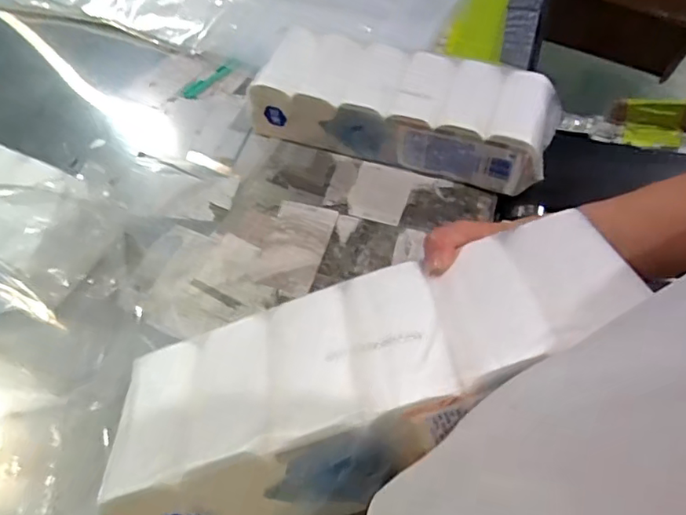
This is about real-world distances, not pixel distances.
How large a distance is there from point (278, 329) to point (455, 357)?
0.470ft

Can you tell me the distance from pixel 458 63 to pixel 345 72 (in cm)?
14.8

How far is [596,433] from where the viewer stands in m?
0.211

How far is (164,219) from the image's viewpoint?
72.9 centimetres

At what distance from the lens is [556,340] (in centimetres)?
32.1

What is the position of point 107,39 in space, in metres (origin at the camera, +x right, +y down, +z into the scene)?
(-0.413, -0.381, 0.986)

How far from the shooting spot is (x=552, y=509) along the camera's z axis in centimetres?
20.7

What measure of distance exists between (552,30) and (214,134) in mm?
1016

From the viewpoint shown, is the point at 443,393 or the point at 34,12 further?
the point at 34,12

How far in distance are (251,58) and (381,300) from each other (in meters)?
0.645

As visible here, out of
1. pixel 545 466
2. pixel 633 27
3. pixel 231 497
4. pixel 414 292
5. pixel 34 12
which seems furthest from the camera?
pixel 633 27

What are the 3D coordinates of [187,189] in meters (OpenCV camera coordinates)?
(-0.210, -0.092, 0.761)

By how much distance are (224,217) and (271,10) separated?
0.434 m

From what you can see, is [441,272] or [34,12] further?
[34,12]

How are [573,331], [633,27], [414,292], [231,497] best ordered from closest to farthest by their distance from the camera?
1. [573,331]
2. [231,497]
3. [414,292]
4. [633,27]

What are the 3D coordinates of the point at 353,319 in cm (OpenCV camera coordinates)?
(0.7, 4.3, 39.4)

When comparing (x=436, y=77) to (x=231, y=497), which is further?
(x=436, y=77)

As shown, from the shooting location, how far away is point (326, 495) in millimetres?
370

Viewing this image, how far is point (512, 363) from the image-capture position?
318mm

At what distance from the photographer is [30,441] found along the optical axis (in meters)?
0.565

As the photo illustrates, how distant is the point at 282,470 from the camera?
0.350 meters

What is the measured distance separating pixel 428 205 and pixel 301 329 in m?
0.365

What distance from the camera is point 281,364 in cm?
38.9
